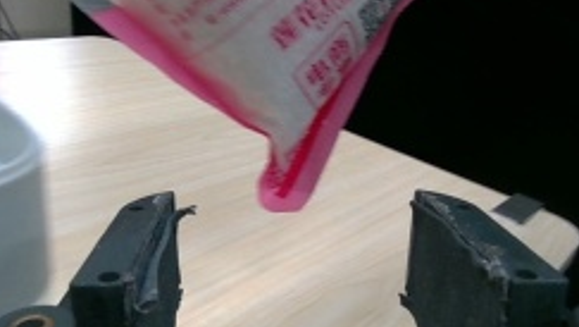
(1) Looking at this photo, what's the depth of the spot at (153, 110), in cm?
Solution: 45.0 centimetres.
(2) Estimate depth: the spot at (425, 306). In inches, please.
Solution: 4.2 inches.
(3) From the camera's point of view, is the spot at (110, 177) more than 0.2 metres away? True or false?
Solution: True.
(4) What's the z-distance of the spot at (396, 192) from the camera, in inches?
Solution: 14.7 inches.
